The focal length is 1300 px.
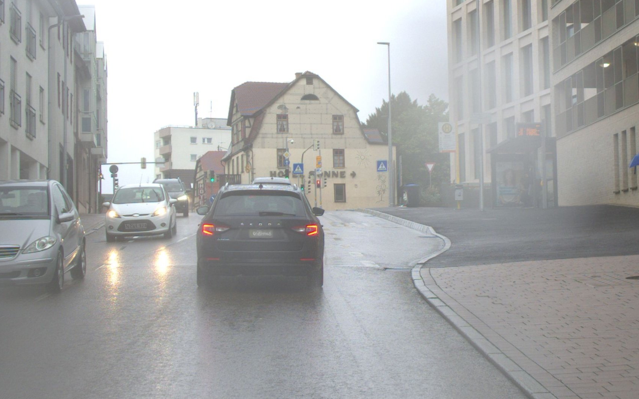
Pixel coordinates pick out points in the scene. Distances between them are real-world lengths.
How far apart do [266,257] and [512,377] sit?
23.6 feet

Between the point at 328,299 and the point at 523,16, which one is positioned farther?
the point at 523,16

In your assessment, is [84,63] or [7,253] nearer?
[7,253]

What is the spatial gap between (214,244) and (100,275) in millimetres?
4250

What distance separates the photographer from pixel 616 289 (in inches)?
641

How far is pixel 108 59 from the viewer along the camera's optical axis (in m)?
65.7

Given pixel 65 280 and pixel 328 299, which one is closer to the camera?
pixel 328 299

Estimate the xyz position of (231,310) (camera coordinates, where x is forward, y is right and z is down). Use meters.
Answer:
(17.12, -1.16, 1.45)

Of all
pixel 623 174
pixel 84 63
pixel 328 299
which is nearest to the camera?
pixel 328 299

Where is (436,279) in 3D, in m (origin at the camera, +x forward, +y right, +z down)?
(19.55, 1.77, 1.20)

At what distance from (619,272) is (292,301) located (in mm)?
4879

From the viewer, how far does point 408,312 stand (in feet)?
49.4

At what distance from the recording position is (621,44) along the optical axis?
47947mm

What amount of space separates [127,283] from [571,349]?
9.05m

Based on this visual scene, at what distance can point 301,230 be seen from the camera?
56.1ft

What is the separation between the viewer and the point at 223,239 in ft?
55.8

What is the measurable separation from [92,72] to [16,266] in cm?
4617

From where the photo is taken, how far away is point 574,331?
12620 millimetres

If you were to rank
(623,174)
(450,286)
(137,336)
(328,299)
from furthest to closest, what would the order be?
(623,174) → (450,286) → (328,299) → (137,336)

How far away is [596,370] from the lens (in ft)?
33.2

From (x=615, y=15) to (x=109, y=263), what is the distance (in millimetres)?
30140

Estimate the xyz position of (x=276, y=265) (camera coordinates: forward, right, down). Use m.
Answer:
(16.97, -0.57, 0.85)

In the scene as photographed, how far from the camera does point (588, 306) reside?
14663mm
